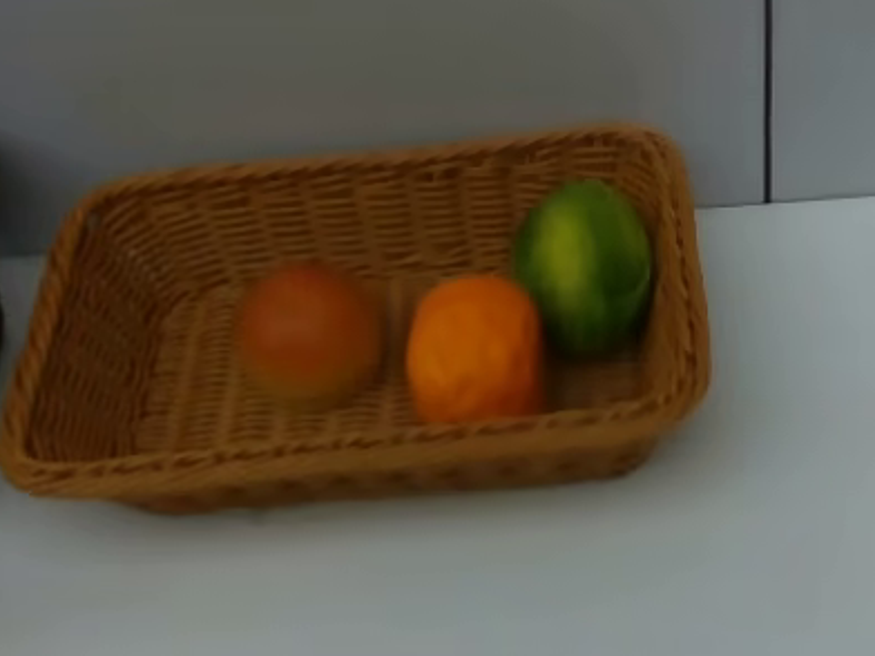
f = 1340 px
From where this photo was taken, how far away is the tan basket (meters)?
0.53

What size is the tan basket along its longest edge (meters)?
0.30

